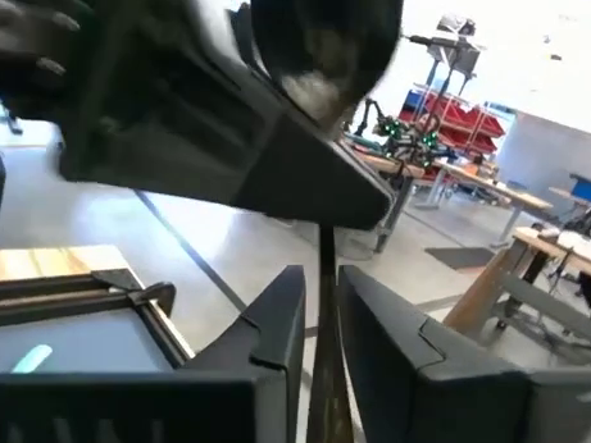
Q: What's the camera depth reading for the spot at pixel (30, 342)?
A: About 539 mm.
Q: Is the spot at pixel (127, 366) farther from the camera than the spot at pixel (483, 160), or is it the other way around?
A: The more distant is the spot at pixel (483, 160).
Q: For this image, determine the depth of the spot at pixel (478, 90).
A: The spot at pixel (478, 90) sits about 5219 mm away.
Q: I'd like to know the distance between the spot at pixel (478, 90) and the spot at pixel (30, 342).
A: 5667 mm or so.
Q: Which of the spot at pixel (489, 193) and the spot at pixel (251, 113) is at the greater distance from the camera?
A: I'd go with the spot at pixel (489, 193).
